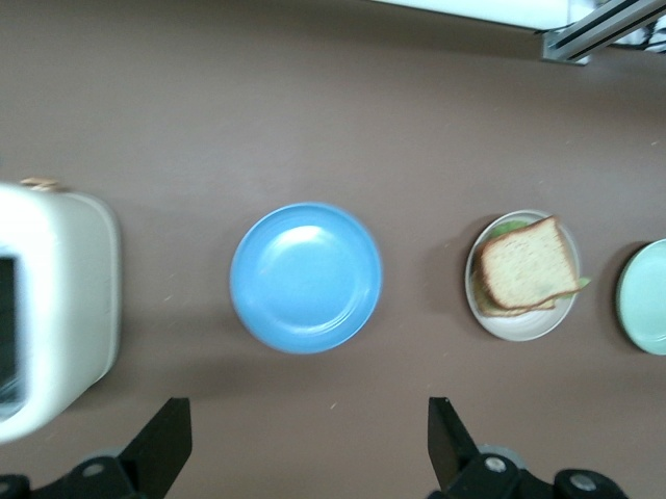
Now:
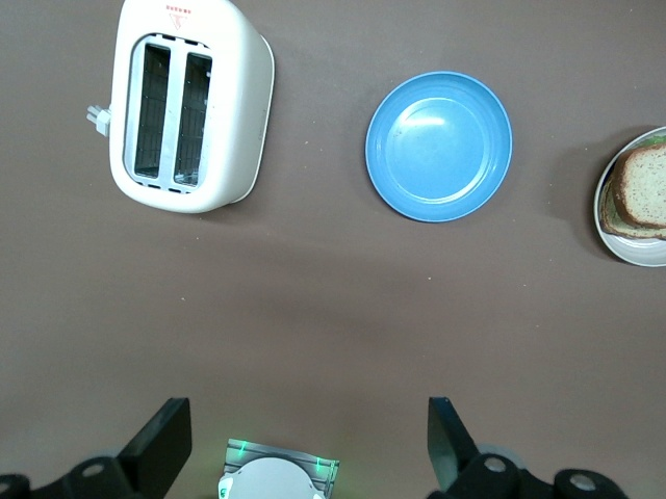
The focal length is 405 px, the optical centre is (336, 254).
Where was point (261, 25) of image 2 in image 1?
[94, 188]
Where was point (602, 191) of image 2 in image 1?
[470, 282]
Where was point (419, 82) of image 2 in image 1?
[275, 217]
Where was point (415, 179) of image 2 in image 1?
[293, 310]
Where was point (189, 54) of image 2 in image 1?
out of view
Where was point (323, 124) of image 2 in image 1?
[183, 275]
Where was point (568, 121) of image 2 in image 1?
[424, 224]
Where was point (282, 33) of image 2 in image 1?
[119, 192]
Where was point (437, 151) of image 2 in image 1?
[309, 278]
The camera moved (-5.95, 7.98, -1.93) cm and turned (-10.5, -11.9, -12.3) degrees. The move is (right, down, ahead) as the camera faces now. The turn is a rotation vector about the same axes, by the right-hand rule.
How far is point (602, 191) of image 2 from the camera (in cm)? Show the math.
Same point in image 1: (470, 282)
Lens distortion: small
Corrected for the turn = (470, 282) rotated by (10.5, 11.9, 12.3) degrees = (569, 247)
Shift in y = 247 − 191 = 56 px
Pixels from centre = 247 − 254 = -7 px
Depth = (focal length × move down − pixels from centre × move ahead) ÷ shift = (405 × 7.98 − (-7) × (-1.93)) ÷ 56 = (3231.9 − 13.51) ÷ 56 = 3218.39 ÷ 56 = 57.5 cm
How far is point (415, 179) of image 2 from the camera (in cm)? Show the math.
Same point in image 1: (293, 310)
Lens distortion: small
Corrected for the turn = (293, 310) rotated by (10.5, 11.9, 12.3) degrees = (374, 234)
Shift in y = 234 − 179 = 55 px
Pixels from centre = 234 − 254 = -20 px
Depth = (focal length × move down − pixels from centre × move ahead) ÷ shift = (405 × 7.98 − (-20) × (-1.93)) ÷ 55 = (3231.9 − 38.6) ÷ 55 = 3193.3 ÷ 55 = 58.1 cm
